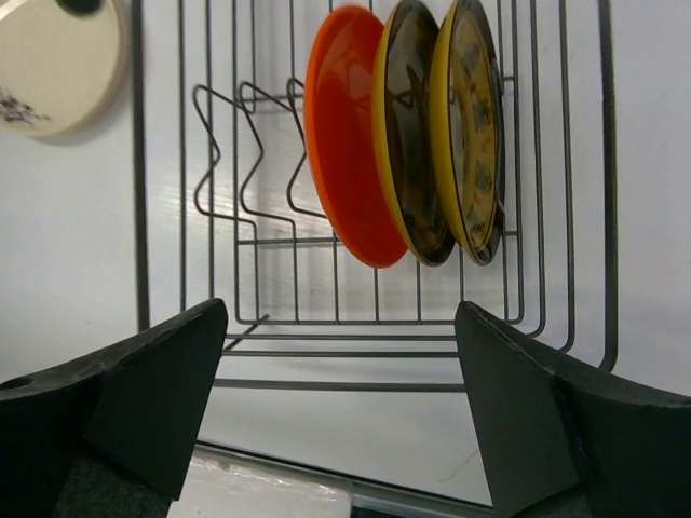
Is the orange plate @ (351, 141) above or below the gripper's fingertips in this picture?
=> above
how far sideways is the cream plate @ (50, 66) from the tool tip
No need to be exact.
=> 257 mm left
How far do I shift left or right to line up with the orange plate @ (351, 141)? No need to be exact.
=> 3 mm right
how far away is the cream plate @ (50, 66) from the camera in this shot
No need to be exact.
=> 358 mm
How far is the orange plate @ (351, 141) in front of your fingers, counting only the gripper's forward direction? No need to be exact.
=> 110 mm
